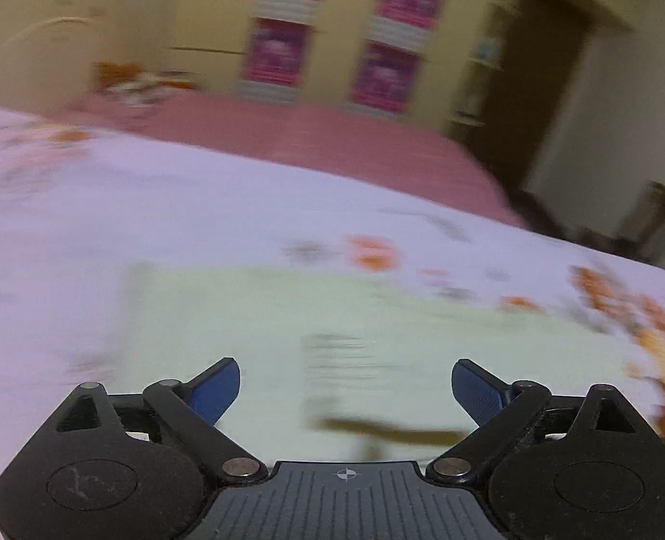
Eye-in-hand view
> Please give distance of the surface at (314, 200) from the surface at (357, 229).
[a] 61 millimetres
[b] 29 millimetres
[a] 61 millimetres
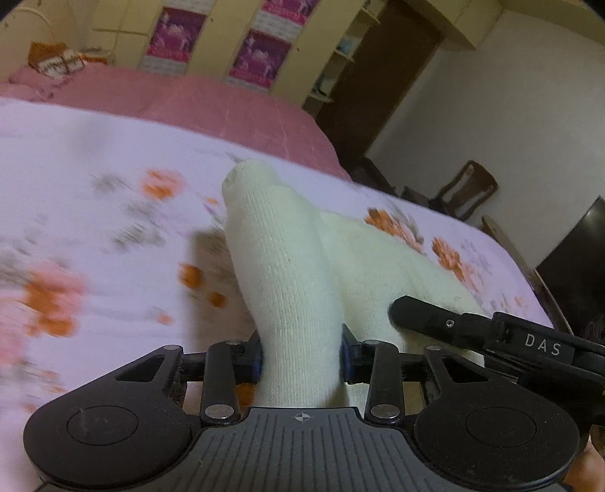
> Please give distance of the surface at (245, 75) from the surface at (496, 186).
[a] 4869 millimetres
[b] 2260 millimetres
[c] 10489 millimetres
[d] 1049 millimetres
[b] 2260 millimetres
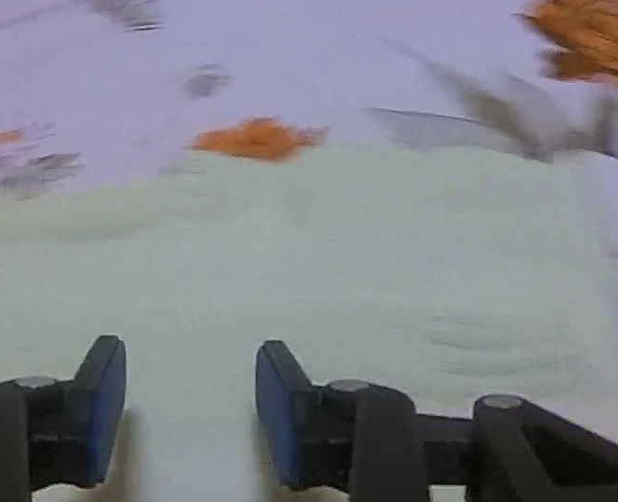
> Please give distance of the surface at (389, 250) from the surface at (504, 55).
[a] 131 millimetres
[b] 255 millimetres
[a] 131 millimetres
